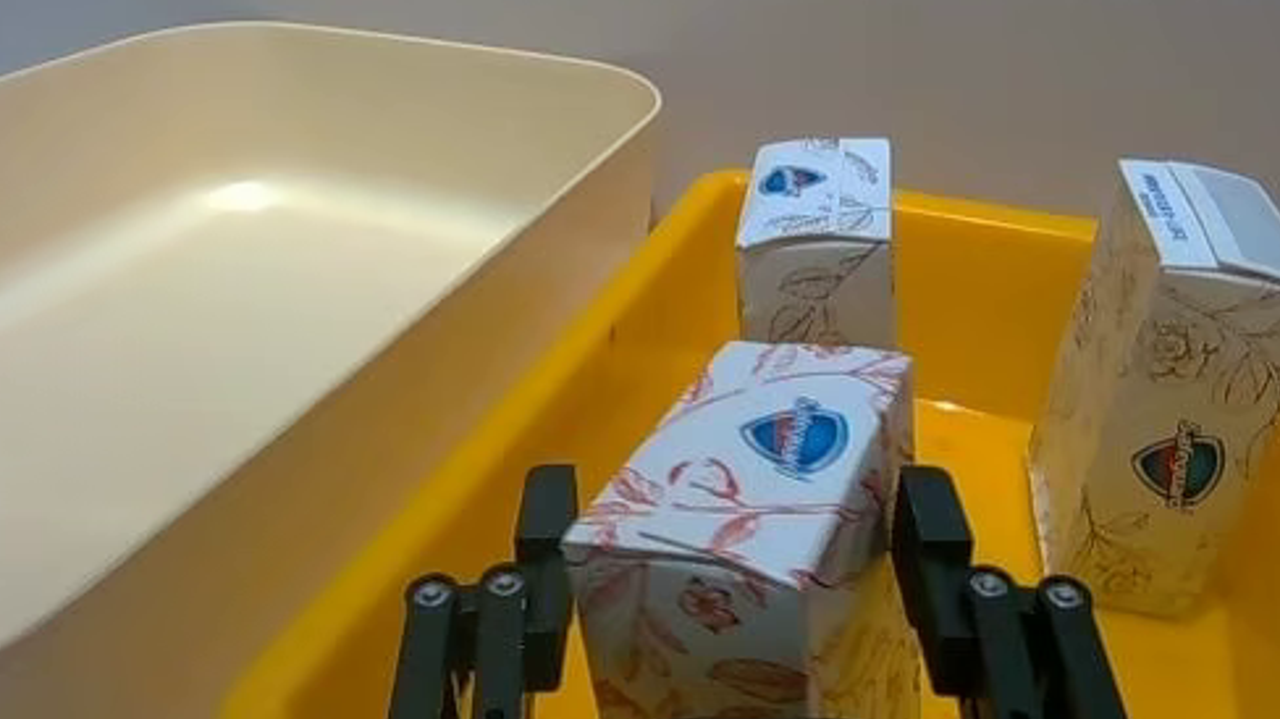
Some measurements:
[request] How far does the camera sit from the small white carton at [1205, 300]?
A. 41.2 centimetres
B. 21.5 centimetres
[reply] B.
[request] How long is the small white carton at [1205, 300] in actual size?
A. 10.9 centimetres
B. 6.4 centimetres
[reply] A.
